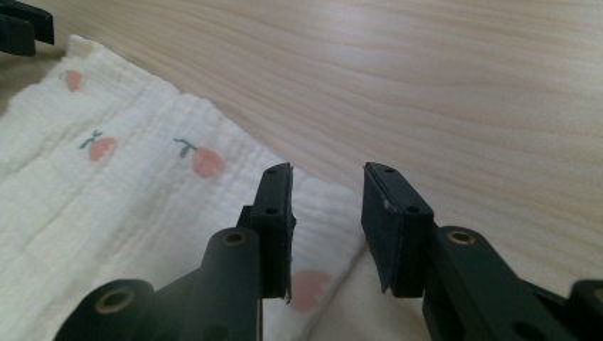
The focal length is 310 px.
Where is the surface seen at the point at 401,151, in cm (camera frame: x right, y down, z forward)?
(4.3, -0.8, 13.2)

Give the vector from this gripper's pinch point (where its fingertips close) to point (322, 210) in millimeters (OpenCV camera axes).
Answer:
(0, 10, 15)

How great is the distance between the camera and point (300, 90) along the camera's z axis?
0.16m

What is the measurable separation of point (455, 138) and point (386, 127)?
29mm

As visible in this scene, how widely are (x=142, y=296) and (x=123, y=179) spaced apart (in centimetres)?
12.4

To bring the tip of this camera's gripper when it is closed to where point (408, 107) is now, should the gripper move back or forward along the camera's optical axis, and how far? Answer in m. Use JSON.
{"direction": "forward", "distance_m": 0.030}

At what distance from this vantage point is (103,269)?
0.14 meters

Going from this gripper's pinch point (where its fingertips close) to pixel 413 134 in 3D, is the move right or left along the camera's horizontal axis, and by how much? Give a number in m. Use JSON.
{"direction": "right", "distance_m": 0.040}

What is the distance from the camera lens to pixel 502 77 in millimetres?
138

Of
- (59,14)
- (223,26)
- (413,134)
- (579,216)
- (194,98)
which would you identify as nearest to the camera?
(579,216)

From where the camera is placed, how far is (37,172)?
0.18m

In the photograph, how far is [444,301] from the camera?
0.209 ft

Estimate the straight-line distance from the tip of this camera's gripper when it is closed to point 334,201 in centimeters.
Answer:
1.7

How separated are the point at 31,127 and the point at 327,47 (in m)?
0.21

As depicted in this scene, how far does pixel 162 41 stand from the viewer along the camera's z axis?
0.22m

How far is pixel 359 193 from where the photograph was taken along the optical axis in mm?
127

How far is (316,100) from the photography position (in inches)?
6.21

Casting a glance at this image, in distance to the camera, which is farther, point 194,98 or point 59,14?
point 59,14

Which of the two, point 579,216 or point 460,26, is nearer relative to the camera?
point 579,216

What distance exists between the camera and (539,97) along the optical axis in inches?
5.06

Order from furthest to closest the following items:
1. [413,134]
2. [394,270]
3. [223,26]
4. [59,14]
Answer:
[59,14]
[223,26]
[413,134]
[394,270]

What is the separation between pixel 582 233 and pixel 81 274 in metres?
0.20

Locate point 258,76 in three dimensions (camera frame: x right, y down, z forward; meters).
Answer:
(-0.025, -0.054, 0.178)

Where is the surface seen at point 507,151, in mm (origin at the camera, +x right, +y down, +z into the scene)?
(81, -7, 121)

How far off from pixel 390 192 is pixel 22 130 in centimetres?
25.3

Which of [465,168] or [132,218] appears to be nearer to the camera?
[465,168]

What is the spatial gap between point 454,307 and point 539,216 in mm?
70
